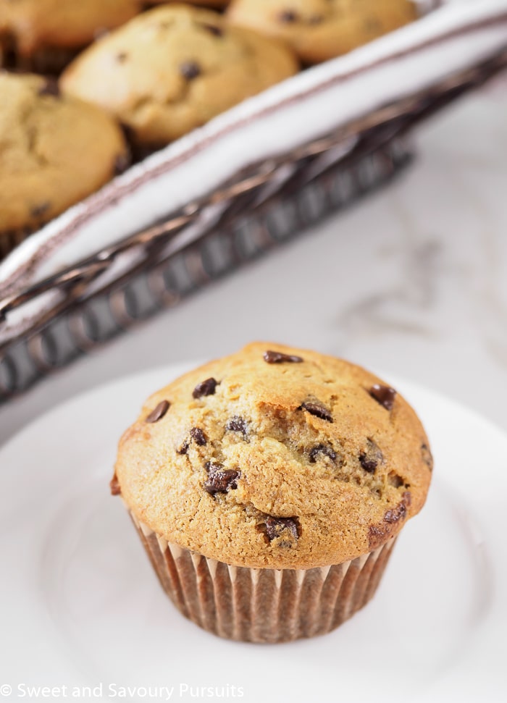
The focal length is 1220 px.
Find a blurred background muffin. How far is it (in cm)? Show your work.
Position in the image: (176, 71)
Endpoints: (63, 86), (293, 56)
Span in the image = √((293 - 63)² + (86 - 56)²) = 232 px
True span ≈ 7.4 cm
Distance = focal length · true span / span in the image = 1220 · 7.4 / 232 = 38.9 cm
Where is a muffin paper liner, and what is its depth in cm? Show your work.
Position in the image: (263, 592)
Endpoints: (161, 583), (369, 599)
Span in the image = √((369 - 161)² + (599 - 583)²) = 209 px
True span ≈ 5.0 cm
Distance = focal length · true span / span in the image = 1220 · 5.0 / 209 = 29.2 cm
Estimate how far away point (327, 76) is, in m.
0.380
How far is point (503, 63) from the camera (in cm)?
41.5
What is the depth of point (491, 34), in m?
0.421
